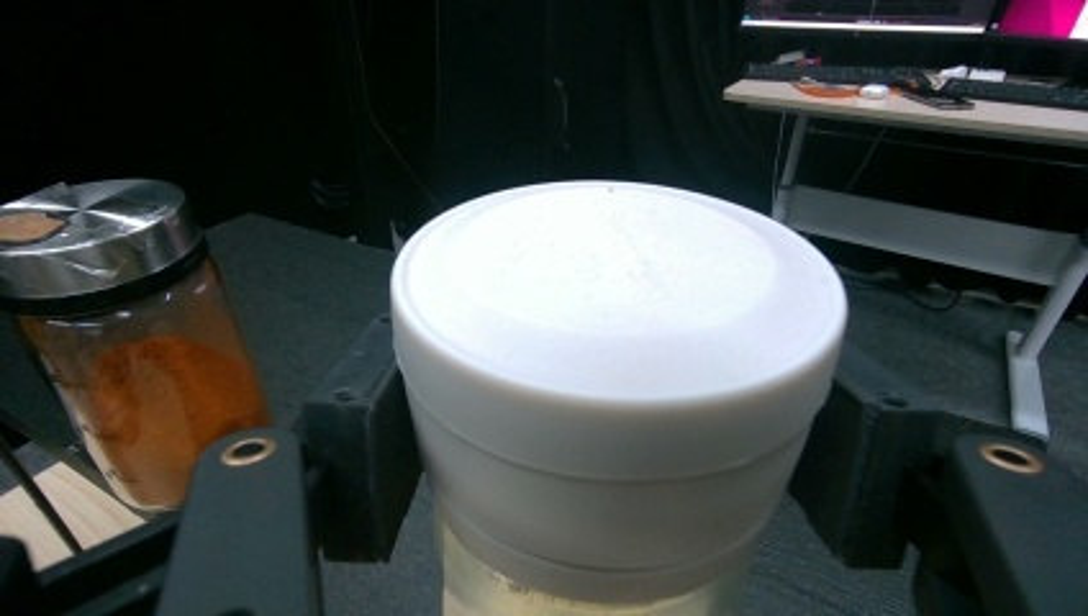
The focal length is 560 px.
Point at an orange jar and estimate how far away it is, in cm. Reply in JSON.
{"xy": [121, 347], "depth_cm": 16.2}
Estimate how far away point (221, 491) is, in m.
0.060
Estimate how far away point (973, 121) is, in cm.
122.0
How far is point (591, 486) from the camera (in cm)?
6.0
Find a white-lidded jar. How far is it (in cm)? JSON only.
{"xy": [617, 373], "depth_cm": 5.9}
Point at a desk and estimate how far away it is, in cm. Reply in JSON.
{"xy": [925, 116], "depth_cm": 126.2}
